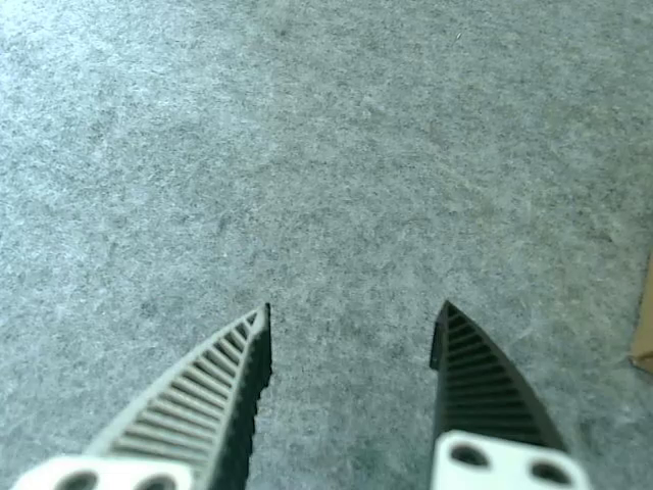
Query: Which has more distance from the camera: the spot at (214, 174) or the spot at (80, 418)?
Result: the spot at (214, 174)
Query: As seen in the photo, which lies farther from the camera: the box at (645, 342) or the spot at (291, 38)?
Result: the spot at (291, 38)
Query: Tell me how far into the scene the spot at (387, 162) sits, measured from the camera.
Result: 207 mm
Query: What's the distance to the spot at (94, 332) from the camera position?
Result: 176 mm
